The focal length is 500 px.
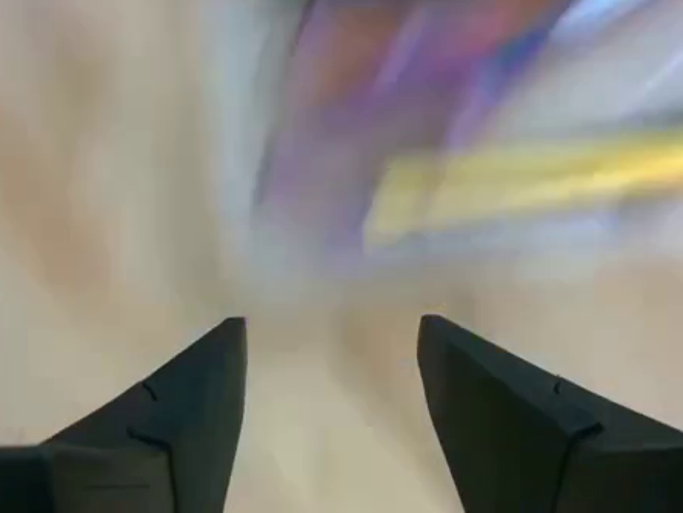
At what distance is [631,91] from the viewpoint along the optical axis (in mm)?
201

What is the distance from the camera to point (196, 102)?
0.205m

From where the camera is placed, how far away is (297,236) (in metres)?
0.205

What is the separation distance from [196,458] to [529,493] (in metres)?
0.045

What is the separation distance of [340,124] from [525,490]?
0.527 feet

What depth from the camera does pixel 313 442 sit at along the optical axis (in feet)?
0.681

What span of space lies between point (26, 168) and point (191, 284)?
0.290 feet

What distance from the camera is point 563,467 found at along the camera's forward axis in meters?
0.062

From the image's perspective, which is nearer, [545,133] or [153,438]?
[153,438]

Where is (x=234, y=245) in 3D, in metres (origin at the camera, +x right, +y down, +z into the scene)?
(-0.045, -0.005, 0.206)

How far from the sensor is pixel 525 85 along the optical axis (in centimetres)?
20.2

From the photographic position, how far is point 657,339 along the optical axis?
204 mm

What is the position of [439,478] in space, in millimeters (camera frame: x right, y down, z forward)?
(40, 91, 208)

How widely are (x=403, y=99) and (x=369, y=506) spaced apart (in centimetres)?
16.7

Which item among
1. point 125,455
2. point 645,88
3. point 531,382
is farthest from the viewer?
point 645,88

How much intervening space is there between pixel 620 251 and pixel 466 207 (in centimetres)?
6.1

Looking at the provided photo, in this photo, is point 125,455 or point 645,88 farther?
point 645,88

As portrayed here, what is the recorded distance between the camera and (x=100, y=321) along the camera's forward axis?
20.6 centimetres

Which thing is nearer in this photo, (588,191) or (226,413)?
(226,413)

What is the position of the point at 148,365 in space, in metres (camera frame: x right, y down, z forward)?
(-0.083, 0.047, 0.206)

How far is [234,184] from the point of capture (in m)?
0.205

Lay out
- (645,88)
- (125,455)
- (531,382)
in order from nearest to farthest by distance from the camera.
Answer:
(125,455), (531,382), (645,88)

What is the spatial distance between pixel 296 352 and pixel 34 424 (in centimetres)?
12.1
